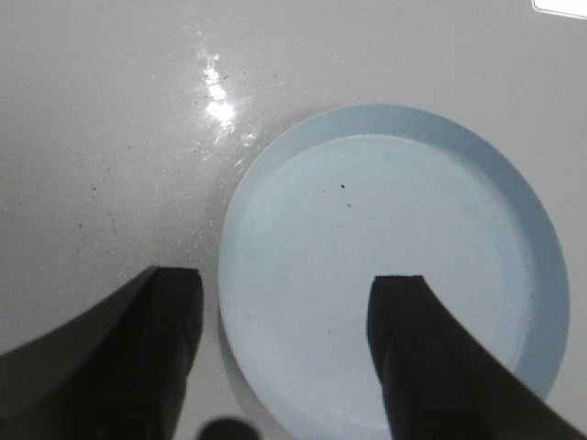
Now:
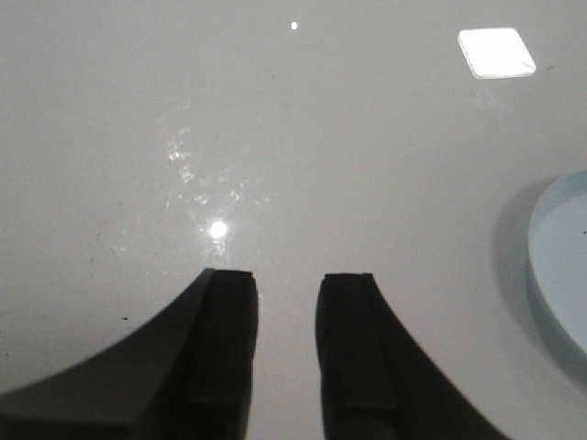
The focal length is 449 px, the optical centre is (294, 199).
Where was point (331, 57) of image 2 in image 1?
out of view
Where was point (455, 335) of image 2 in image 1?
hidden
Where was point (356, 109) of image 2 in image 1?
[469, 72]
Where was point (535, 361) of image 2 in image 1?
out of view
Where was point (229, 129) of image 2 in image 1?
[294, 65]
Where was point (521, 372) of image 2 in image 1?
out of view
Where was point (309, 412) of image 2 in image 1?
out of view
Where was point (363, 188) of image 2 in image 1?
[458, 193]
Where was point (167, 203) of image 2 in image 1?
[195, 161]
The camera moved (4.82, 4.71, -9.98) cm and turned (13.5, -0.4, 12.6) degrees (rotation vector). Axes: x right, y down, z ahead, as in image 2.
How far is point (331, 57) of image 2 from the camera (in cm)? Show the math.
Same point in image 1: out of view, so can't triangulate
Estimated depth ≈ 45.7 cm
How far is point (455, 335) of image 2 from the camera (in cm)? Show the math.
Same point in image 1: hidden, so can't triangulate
Estimated depth ≈ 30.5 cm
